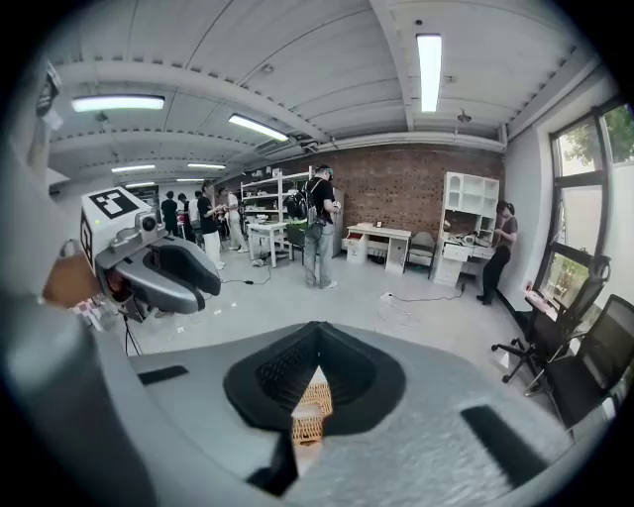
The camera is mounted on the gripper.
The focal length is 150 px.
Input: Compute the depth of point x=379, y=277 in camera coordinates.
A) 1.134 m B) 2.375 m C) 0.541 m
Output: B
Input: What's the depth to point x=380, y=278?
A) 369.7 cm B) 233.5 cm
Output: B
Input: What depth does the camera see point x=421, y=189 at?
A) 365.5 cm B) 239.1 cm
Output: B
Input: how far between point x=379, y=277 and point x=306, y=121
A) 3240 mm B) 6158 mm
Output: A
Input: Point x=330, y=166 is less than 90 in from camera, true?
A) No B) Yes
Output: A
